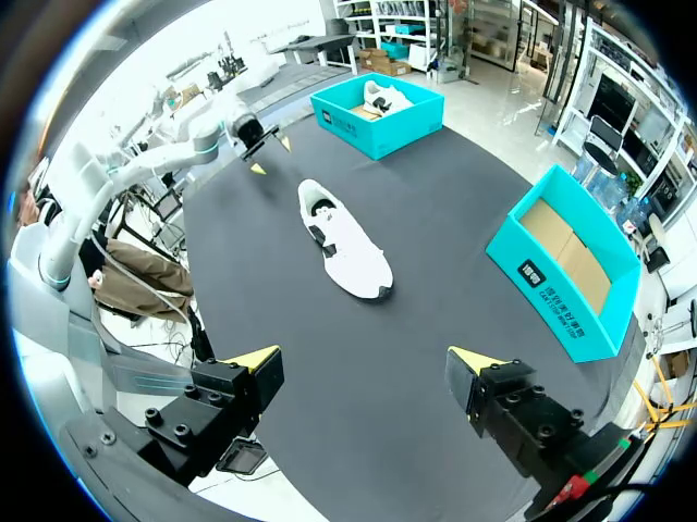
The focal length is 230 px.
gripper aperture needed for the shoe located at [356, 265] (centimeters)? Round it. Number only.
9
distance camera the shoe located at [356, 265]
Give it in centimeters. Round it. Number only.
43
